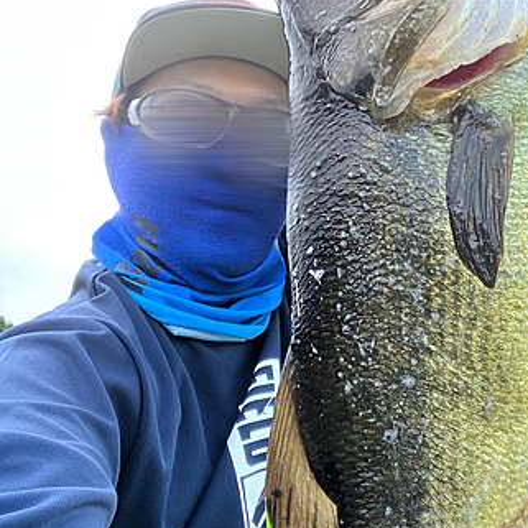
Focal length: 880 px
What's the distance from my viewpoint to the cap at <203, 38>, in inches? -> 29.0 inches
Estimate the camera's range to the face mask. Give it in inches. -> 28.8 inches
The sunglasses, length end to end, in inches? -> 5.4 inches
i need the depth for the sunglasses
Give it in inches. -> 29.0 inches
